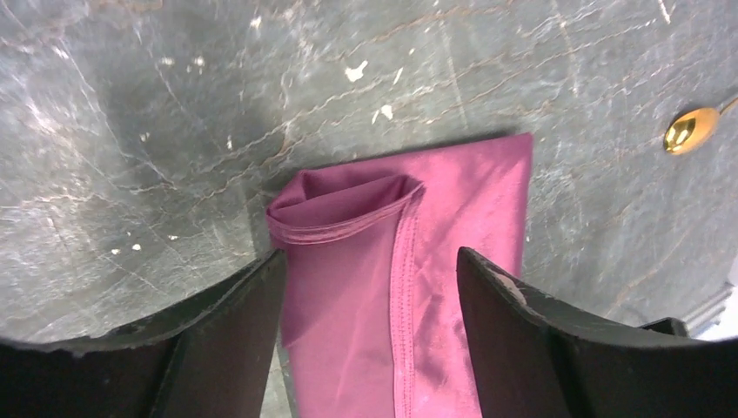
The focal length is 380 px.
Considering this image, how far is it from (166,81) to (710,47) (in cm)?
40.5

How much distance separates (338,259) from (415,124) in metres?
0.080

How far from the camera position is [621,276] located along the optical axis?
38.1cm

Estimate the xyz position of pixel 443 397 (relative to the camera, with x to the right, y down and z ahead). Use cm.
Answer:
(5.1, 13.9, 27.8)

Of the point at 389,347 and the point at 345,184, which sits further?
the point at 389,347

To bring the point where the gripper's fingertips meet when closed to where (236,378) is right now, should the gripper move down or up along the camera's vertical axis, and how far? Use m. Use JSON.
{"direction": "down", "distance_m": 0.024}

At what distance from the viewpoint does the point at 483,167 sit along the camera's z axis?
0.723 feet

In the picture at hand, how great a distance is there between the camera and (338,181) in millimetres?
180

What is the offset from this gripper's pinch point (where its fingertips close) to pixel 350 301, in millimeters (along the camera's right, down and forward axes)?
(-11, 31, 53)

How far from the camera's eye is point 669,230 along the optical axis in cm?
40.0

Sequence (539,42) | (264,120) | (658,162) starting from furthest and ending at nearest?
(658,162)
(539,42)
(264,120)

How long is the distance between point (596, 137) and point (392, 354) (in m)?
0.214

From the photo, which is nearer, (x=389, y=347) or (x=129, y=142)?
(x=129, y=142)

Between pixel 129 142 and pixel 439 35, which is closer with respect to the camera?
pixel 129 142

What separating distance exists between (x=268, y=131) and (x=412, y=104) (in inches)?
2.89

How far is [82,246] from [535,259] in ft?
0.925

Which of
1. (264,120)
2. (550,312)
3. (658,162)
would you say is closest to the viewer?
(550,312)

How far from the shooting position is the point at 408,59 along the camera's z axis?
7.09 inches

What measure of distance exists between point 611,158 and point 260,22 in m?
0.279

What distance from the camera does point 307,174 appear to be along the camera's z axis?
0.173 m

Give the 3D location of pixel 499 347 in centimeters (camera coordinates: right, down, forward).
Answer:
(3.3, 3.6, 9.9)

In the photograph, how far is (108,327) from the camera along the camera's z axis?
0.156 m

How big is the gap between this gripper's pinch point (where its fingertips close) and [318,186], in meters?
0.047

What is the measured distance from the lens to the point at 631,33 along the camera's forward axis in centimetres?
25.5

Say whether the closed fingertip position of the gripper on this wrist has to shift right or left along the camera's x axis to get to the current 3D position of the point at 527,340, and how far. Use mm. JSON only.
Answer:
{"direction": "right", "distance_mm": 35}

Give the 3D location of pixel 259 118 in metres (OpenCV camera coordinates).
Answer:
(-0.048, -0.038, 0.157)

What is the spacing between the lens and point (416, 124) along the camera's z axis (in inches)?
7.68
